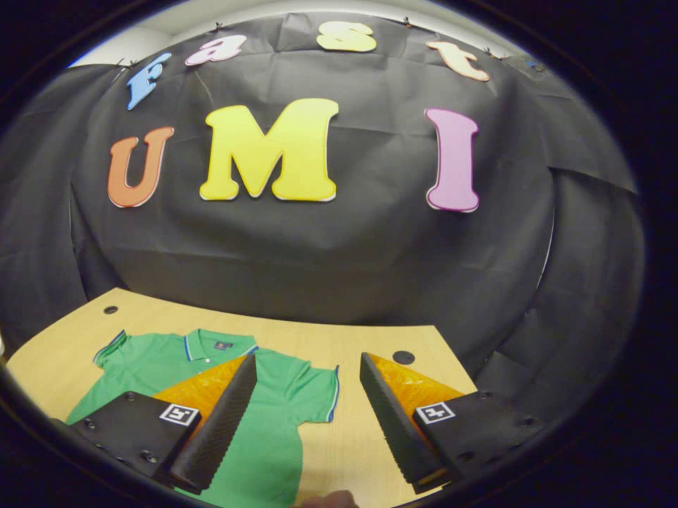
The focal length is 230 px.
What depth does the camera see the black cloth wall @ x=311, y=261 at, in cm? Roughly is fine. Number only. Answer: 54
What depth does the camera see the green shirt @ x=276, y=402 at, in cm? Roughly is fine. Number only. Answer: 30
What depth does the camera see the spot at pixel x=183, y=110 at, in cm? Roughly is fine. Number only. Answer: 42
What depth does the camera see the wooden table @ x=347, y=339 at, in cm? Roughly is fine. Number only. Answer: 53
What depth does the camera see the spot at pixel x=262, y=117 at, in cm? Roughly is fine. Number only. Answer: 45
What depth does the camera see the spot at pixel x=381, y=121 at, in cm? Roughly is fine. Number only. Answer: 45
